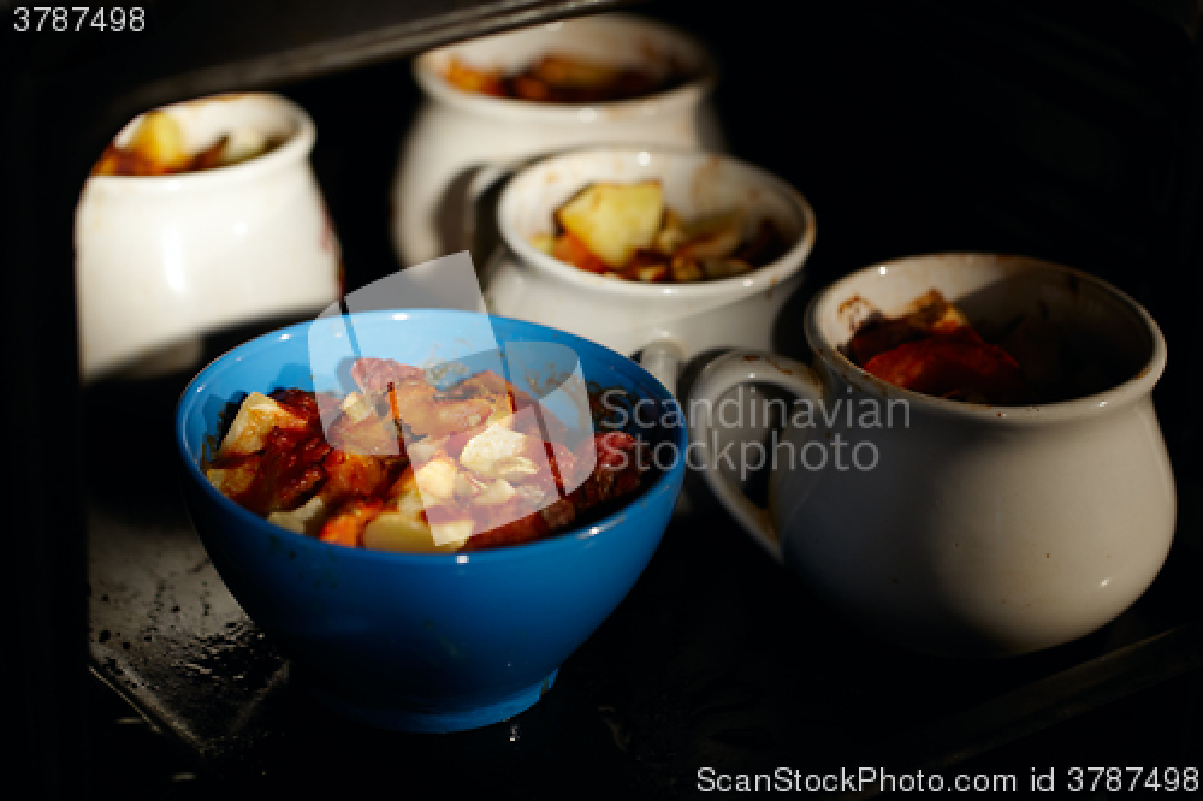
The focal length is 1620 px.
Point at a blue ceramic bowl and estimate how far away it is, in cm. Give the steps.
Pixel: (427, 600)
Edge pixels: (186, 489), (629, 590)
Apparent span = sqrt((629 - 186)^2 + (590 - 489)^2) = 454 px
Physical span ≈ 12.7 cm
Distance from the camera = focal length * physical span / apparent span = 1620 * 12.7 / 454 = 45.3 cm
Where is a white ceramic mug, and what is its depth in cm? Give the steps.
Pixel: (958, 467)
Edge pixels: (694, 434), (1175, 506)
Apparent span = sqrt((1175 - 694)^2 + (506 - 434)^2) = 486 px
Physical span ≈ 15.2 cm
Distance from the camera = focal length * physical span / apparent span = 1620 * 15.2 / 486 = 50.7 cm
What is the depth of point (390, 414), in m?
0.502
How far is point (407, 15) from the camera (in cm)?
39.5
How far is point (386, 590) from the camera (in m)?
0.436
